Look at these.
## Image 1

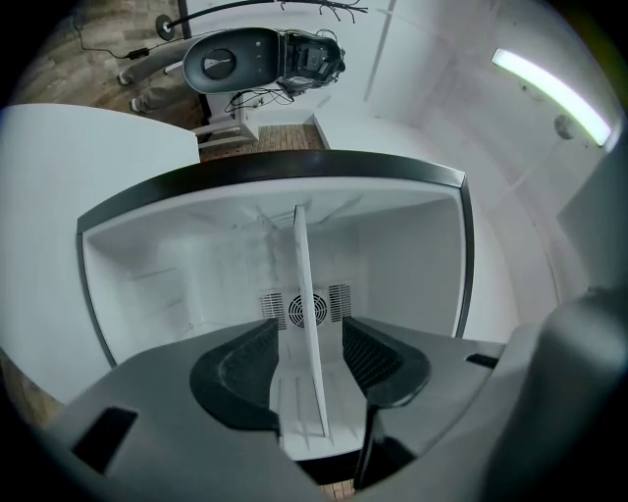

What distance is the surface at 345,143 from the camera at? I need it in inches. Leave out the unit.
46.0

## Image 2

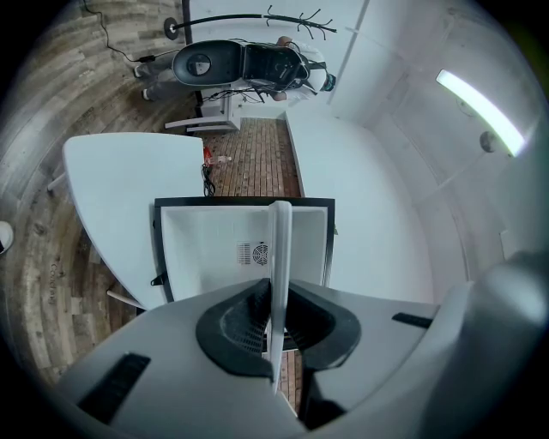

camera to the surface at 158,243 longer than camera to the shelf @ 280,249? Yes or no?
Yes

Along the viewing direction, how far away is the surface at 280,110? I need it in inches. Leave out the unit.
66.5

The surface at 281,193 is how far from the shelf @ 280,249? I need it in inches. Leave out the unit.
46.1

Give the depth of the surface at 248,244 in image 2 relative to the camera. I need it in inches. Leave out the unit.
19.7

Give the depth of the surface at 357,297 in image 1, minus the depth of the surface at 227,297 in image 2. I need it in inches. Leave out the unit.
9.6

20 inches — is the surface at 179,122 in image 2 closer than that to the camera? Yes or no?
No

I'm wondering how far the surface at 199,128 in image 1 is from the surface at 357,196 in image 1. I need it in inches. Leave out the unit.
56.4

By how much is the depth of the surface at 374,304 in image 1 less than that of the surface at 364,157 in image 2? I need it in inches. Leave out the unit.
45.8

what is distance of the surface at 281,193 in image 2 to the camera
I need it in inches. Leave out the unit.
48.0

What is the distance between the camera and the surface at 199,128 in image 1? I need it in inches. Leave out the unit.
30.6

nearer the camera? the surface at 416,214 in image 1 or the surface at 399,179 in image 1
surface at 399,179 in image 1

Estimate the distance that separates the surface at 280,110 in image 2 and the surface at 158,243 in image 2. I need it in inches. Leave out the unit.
90.4

